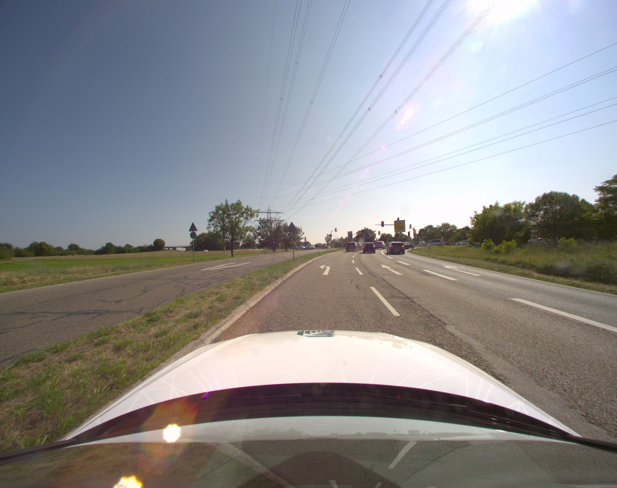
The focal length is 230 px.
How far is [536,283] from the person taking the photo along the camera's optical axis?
8.08 m

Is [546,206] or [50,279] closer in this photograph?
[50,279]

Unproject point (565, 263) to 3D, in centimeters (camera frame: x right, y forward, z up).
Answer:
(1156, 1057, -93)

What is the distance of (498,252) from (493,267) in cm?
811

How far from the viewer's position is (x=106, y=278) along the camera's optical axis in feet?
35.2

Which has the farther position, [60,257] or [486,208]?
[60,257]

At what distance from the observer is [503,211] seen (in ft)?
113

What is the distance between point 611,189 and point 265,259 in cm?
4158

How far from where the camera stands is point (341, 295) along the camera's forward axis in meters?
6.51

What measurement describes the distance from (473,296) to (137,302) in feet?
29.7

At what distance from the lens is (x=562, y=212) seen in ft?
108

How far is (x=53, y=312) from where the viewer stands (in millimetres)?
5313

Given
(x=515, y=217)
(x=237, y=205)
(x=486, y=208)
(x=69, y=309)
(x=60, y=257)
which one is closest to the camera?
(x=69, y=309)

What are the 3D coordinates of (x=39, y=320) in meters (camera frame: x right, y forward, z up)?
(-5.65, 4.77, -1.59)

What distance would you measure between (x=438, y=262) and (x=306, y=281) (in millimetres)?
11387

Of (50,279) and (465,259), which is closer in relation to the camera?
(50,279)

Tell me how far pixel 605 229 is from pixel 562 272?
29405mm

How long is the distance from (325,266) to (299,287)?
6.71 m

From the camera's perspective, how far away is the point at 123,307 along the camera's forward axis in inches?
222

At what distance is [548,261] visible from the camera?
1138cm

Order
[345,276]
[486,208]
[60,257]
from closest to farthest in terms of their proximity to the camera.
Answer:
1. [345,276]
2. [486,208]
3. [60,257]

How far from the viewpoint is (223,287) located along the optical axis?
7.16 meters

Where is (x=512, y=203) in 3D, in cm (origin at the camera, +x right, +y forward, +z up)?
(3109, 3596, 604)
